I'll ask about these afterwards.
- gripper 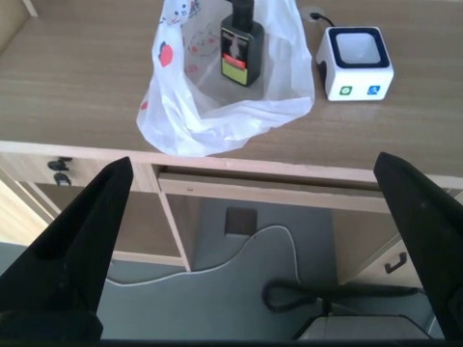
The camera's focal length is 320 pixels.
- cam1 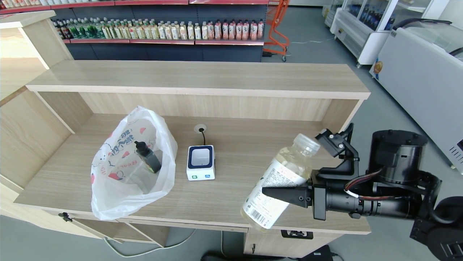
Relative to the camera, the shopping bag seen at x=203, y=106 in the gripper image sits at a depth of 391mm.
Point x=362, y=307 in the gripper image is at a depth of 1037mm.
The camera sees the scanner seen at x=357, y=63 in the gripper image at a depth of 514mm.
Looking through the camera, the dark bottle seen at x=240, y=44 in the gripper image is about 494mm away.
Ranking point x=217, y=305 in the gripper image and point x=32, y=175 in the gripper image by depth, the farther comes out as point x=217, y=305 in the gripper image.
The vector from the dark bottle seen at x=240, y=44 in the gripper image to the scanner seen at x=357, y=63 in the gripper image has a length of 185mm.
